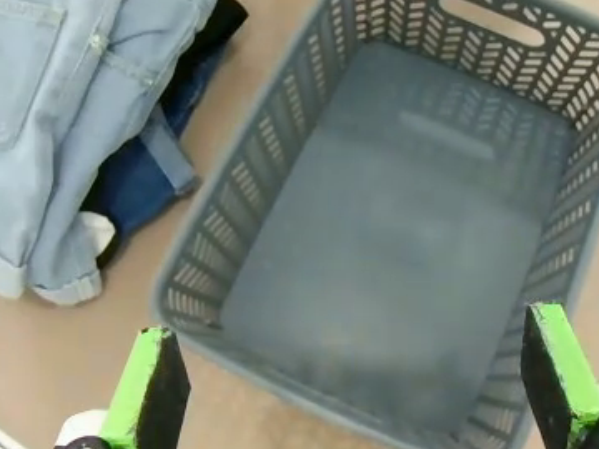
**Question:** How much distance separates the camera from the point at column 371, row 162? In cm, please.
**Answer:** approximately 47.1 centimetres

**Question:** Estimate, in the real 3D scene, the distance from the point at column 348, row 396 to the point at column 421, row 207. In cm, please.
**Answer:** approximately 15.4 centimetres

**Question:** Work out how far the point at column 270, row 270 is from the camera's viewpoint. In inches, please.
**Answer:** approximately 17.9 inches

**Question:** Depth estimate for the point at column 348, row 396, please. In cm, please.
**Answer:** approximately 42.4 centimetres

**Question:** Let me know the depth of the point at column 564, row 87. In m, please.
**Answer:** approximately 0.431 metres

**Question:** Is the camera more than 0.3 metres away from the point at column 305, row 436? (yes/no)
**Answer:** yes

